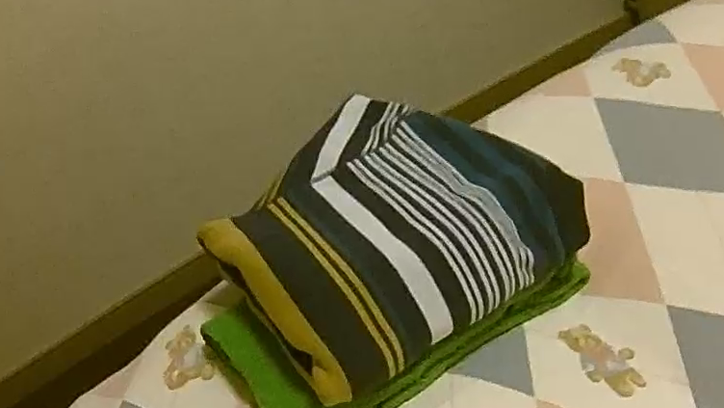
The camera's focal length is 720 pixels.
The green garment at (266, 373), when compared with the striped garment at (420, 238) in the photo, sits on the left.
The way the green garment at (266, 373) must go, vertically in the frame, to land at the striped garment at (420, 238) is up.
